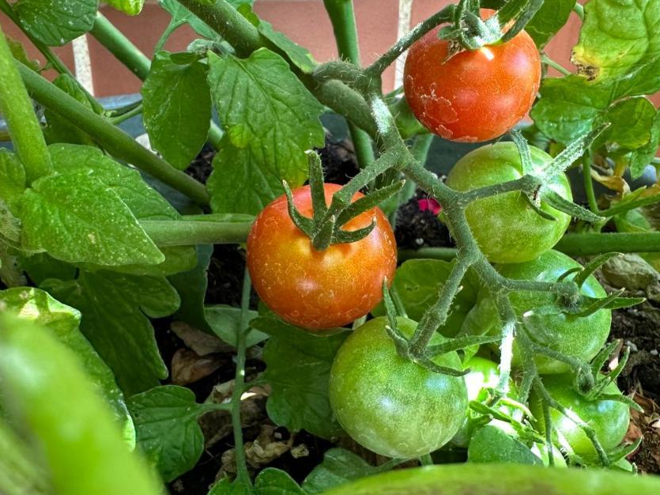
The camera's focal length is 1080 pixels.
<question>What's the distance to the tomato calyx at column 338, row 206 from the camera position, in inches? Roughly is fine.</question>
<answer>The tomato calyx at column 338, row 206 lies at roughly 9 in from the camera.</answer>
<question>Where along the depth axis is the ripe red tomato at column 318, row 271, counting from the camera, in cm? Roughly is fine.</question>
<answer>In this image, the depth of the ripe red tomato at column 318, row 271 is roughly 23 cm.</answer>
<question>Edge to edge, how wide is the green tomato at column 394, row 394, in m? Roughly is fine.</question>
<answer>From the image, the width of the green tomato at column 394, row 394 is estimated at 0.03 m.</answer>
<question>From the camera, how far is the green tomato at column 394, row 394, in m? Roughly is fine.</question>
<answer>The green tomato at column 394, row 394 appears at a camera distance of 0.23 m.</answer>
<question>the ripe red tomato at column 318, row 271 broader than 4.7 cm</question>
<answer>No.</answer>
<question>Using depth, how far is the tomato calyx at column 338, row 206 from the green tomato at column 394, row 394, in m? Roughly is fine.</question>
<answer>The tomato calyx at column 338, row 206 and the green tomato at column 394, row 394 are 0.04 m apart.</answer>
